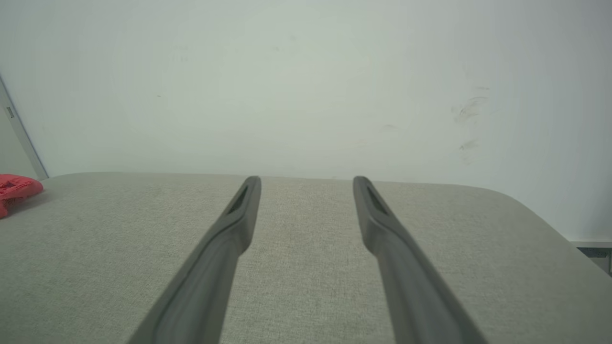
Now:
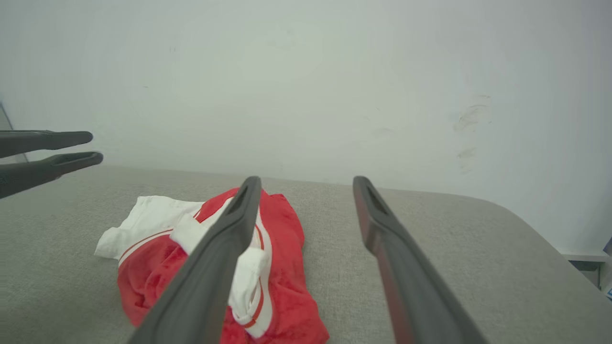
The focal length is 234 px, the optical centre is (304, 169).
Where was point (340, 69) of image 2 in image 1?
[341, 69]
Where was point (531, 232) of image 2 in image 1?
[533, 216]
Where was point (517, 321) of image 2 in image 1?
[517, 296]
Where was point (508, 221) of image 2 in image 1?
[510, 207]
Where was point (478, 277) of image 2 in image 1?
[480, 258]
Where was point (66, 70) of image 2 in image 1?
[80, 83]
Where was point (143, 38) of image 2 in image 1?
[152, 49]
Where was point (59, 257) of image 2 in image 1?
[88, 254]
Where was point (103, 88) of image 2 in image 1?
[115, 99]
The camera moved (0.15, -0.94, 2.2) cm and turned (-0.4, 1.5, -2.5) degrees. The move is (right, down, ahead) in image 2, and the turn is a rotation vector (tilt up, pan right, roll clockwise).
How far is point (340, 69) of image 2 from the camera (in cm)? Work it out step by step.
Same point in image 1: (341, 69)
Lens distortion: small
Corrected for the turn = (341, 69) rotated by (0.4, -1.5, 2.5) degrees = (339, 69)
Disparity in x = 339 - 340 = -1 px, too small to triangulate
Depth by eye: about 55.8 cm
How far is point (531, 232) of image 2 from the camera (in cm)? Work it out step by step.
Same point in image 1: (533, 216)
Lens distortion: too large to triangulate
Depth by eye: about 35.5 cm
